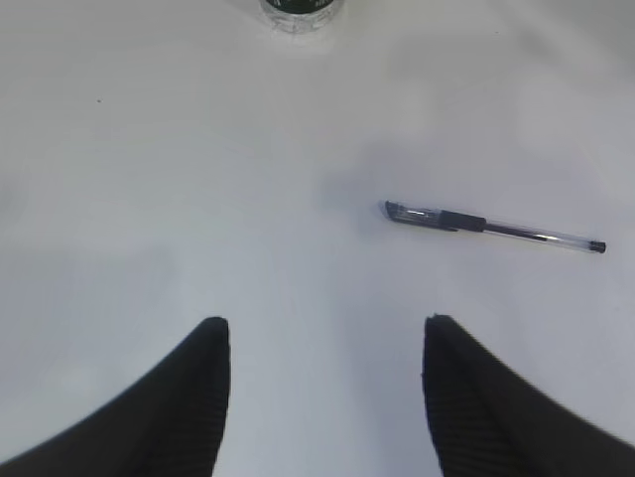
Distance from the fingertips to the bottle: 0.287 metres.
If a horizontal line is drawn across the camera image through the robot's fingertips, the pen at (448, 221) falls above it.
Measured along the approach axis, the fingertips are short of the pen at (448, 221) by 0.207 metres.
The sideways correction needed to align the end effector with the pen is 0.085 metres to the right.
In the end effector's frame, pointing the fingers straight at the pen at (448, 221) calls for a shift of 0.085 metres to the right and 0.045 metres down.
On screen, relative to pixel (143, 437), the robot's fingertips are higher.
